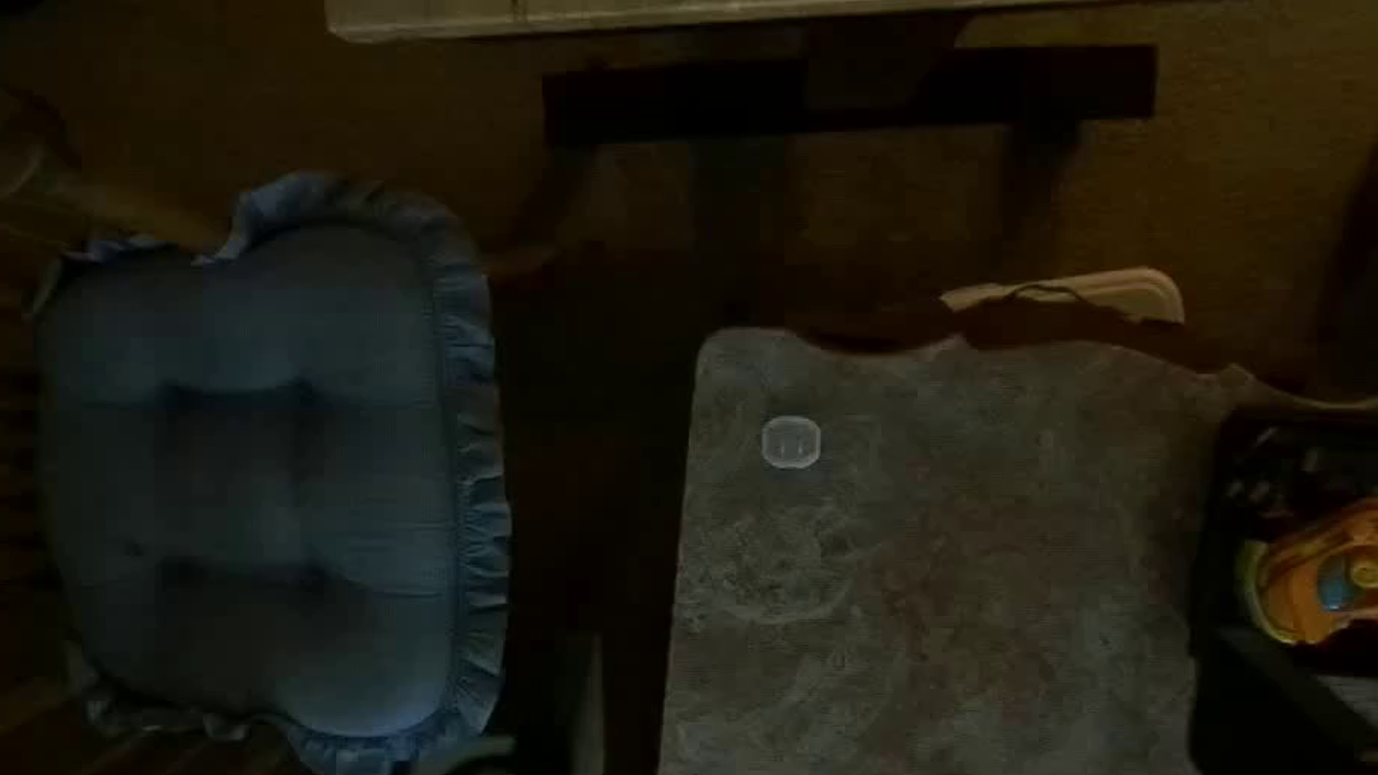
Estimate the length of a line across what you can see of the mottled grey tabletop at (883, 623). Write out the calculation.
Actual size ≈ 36.0 cm
Edge pixels: (673, 605), (1186, 650)
Size in pixels = √((1186 - 673)² + (650 - 605)²) = 515 px
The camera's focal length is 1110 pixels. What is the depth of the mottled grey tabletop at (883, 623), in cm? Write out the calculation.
Depth = focal length · actual size / size in pixels = 1110 · 36.0 / 515 = 77.6 cm
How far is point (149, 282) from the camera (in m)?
0.912
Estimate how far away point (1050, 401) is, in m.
0.742
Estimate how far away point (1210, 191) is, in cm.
126.1
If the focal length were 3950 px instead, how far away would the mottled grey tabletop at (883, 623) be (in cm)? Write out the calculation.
Depth = focal length · actual size / size in pixels = 3950 · 36.0 / 515 = 276.1 cm
